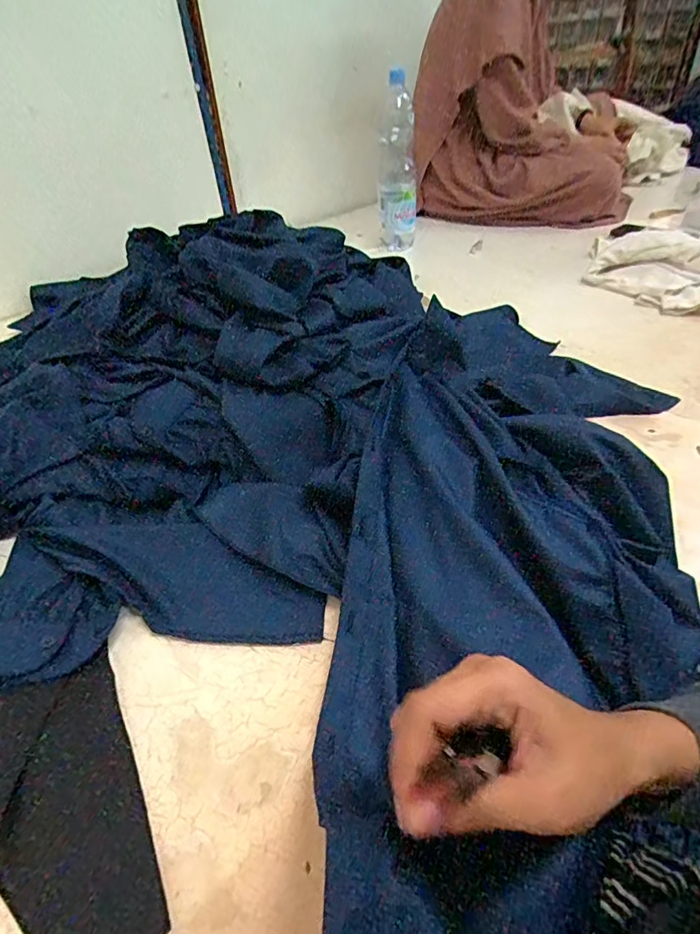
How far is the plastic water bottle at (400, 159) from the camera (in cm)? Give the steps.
Endpoints: (397, 67), (397, 251)
Actual span ≈ 43.1 cm
Span in the image = 251 − 67 = 184 px
Focal length ≈ 510 px
Distance = focal length × actual span / span in the image = 510 × 43.1 / 184 = 119.5 cm
